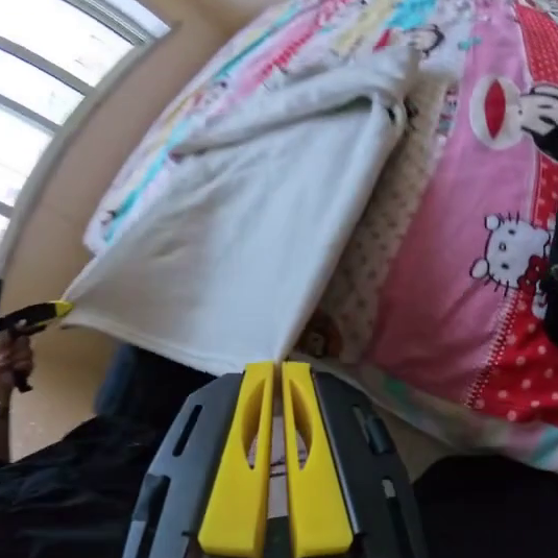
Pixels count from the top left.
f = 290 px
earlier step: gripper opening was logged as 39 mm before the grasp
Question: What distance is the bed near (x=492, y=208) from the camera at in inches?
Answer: ~9.7 in

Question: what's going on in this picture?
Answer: yellow-tipped grippers are holding a pale piece of fabric over colorful, cartoon-patterned bedding, with a window off to the side.

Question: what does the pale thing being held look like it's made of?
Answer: soft fabric

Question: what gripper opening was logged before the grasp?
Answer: the gripper opening was logged as 39 mm.

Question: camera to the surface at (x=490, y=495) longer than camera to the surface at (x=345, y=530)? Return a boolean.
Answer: True

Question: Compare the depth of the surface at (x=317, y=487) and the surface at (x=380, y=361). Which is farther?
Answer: The surface at (x=380, y=361)

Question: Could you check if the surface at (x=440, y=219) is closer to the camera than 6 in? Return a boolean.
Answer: False

